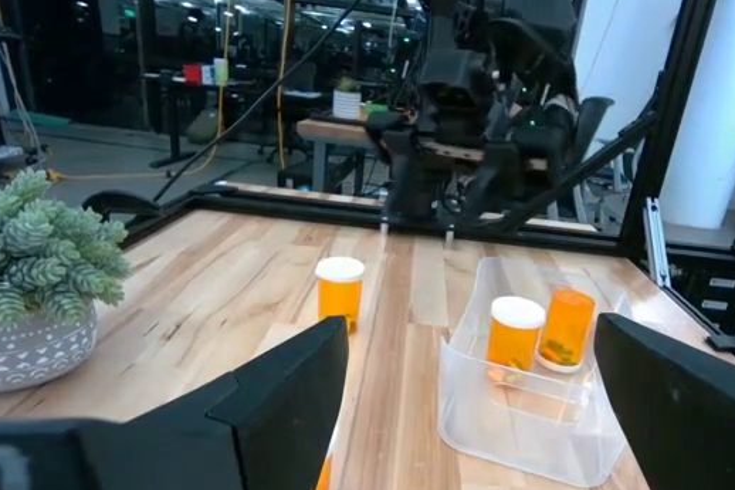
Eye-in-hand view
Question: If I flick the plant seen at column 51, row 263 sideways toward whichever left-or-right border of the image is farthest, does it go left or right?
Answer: Right.

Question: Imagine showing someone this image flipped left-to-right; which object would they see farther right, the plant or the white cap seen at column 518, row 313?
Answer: The plant.

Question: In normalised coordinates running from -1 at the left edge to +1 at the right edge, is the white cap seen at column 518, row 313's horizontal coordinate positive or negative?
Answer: Positive.

